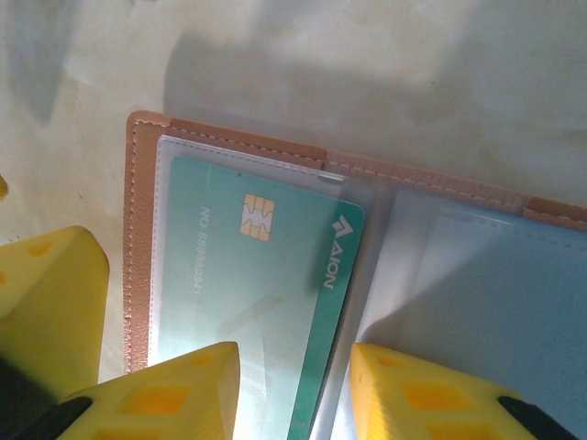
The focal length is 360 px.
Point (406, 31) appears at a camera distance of 0.077 meters.
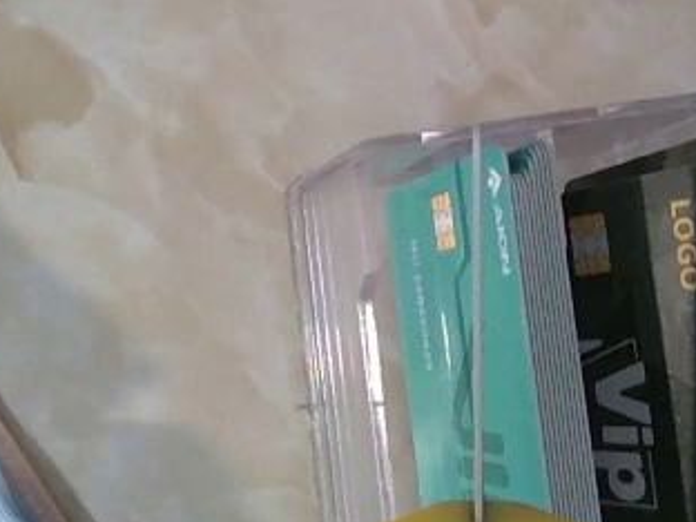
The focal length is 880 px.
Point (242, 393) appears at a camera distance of 0.201 meters.
